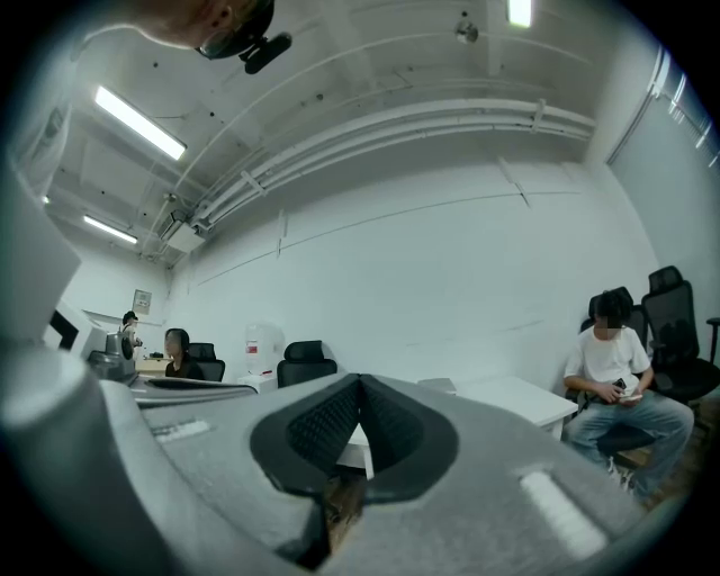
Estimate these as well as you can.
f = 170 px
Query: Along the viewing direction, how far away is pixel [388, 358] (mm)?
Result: About 1149 mm.
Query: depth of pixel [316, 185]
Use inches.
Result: That's 74.5 in.
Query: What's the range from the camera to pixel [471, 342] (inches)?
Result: I'd estimate 39.5 in.
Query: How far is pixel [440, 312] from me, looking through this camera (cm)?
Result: I'd estimate 112.3 cm.
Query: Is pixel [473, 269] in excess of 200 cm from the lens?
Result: No.
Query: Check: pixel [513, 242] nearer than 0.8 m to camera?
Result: No.
